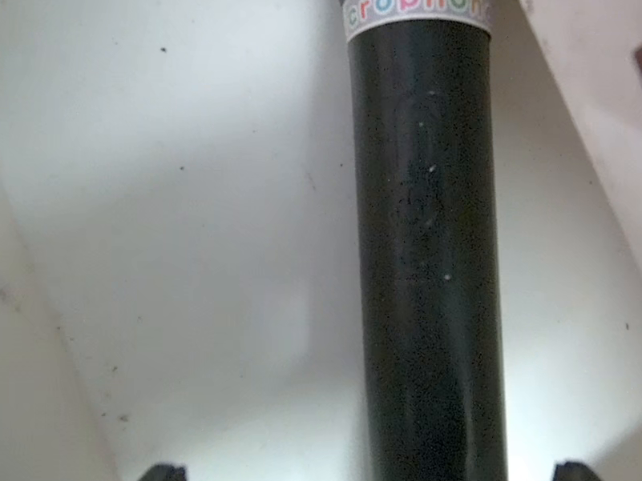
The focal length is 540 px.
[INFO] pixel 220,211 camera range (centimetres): 14.8
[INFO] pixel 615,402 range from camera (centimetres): 15.0
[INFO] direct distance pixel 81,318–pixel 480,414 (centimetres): 10.3
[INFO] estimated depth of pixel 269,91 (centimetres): 14.6
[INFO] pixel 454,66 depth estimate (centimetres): 11.4
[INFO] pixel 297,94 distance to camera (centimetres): 14.6
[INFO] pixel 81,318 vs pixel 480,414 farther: pixel 81,318
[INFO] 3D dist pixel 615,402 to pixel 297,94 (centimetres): 12.2
